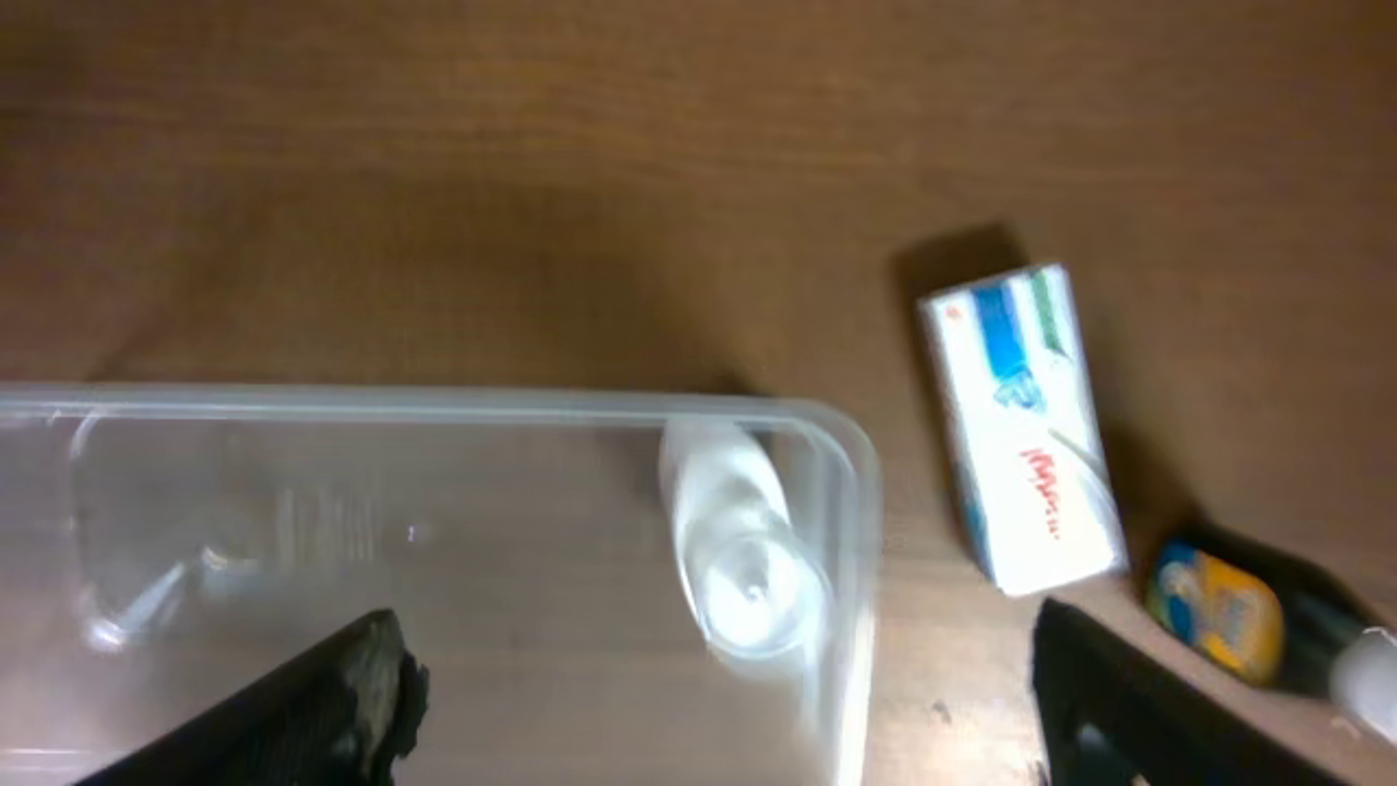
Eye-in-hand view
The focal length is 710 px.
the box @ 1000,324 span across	5.5 centimeters
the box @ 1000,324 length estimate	12.5 centimeters
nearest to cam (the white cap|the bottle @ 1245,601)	the white cap
